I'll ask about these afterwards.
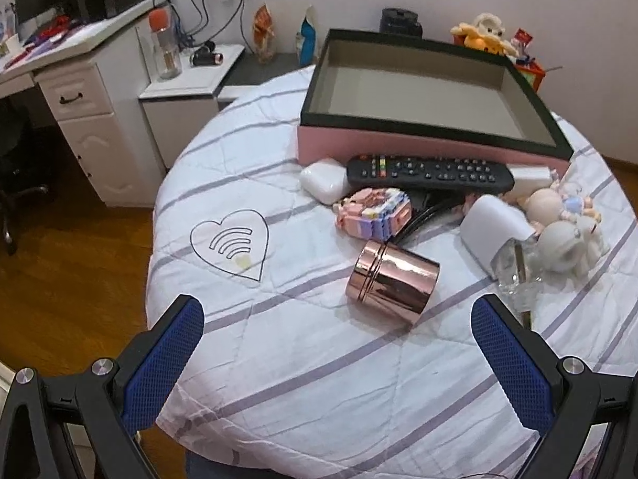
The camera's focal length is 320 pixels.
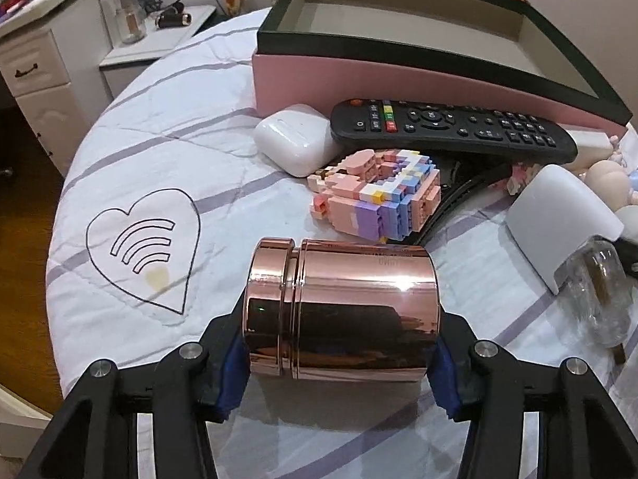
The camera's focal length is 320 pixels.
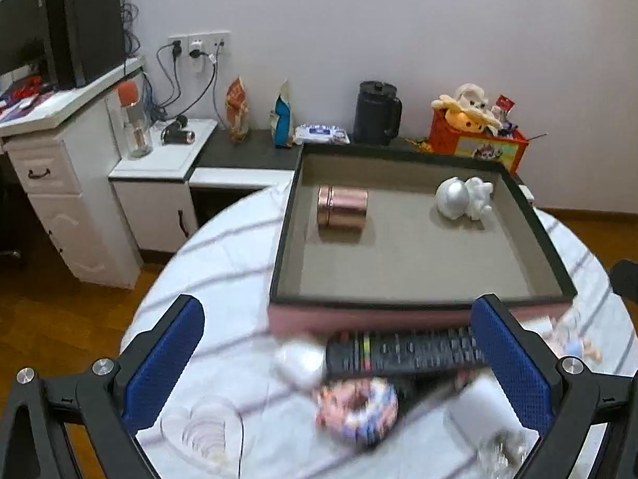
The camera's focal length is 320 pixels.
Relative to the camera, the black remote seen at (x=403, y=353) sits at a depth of 22.1 centimeters.
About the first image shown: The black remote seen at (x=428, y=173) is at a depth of 26.1 centimeters.
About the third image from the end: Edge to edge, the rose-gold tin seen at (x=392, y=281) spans 5.1 centimeters.
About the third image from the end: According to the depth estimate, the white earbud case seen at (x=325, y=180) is 27.5 centimeters from the camera.
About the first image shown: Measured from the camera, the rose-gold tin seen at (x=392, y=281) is 19.3 centimeters away.
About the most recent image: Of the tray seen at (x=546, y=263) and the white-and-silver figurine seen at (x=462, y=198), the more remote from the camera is the white-and-silver figurine.
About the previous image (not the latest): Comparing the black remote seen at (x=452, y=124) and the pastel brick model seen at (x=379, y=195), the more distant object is the black remote.
